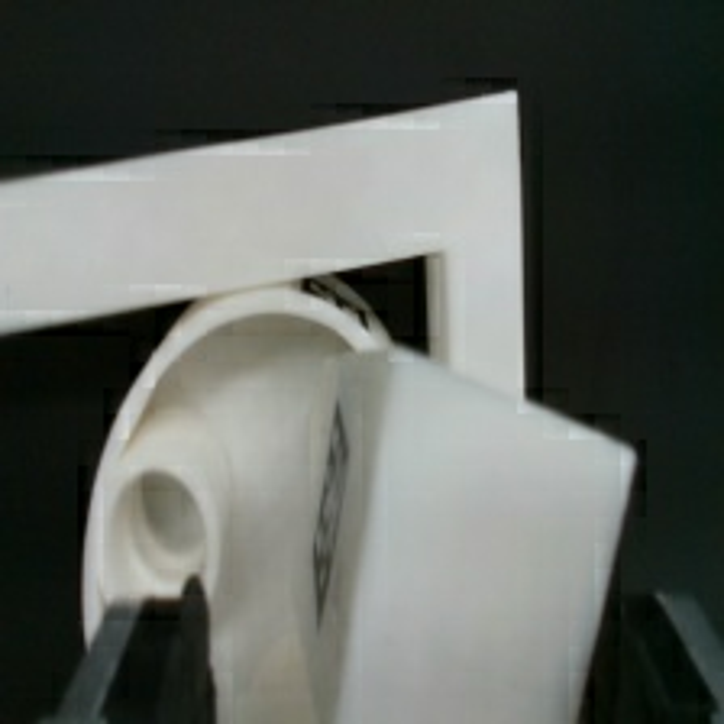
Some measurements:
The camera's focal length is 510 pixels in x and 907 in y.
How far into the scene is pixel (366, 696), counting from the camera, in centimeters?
approx. 7.0 cm
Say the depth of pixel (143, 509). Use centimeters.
approx. 15.6 cm
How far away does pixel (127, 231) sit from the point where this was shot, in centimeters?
approx. 12.8 cm
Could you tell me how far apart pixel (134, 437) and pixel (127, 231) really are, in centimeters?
approx. 3.3 cm
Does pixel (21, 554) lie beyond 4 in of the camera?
yes
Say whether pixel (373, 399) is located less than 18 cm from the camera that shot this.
yes
